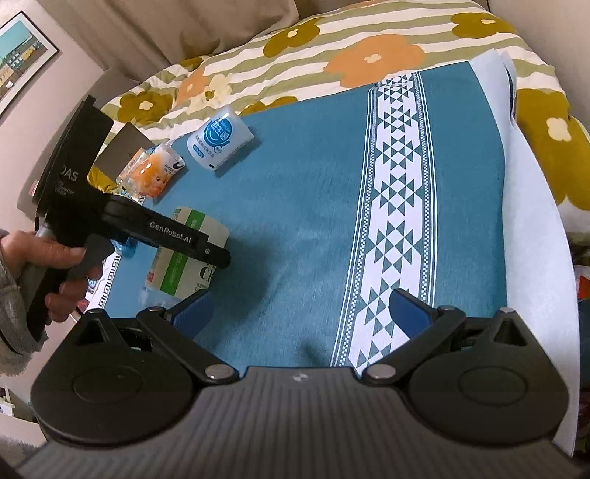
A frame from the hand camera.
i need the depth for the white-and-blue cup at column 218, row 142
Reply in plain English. It's about 32.3 cm away.
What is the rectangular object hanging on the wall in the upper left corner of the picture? A framed picture.
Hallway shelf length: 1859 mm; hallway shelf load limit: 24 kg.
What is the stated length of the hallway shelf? 1859 mm.
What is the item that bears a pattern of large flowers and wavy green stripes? It is a patterned fabric cover.
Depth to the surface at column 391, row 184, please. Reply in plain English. That's 23.7 cm.
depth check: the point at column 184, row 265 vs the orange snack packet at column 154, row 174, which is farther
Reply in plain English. The orange snack packet is further.
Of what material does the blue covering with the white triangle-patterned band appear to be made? Fabric
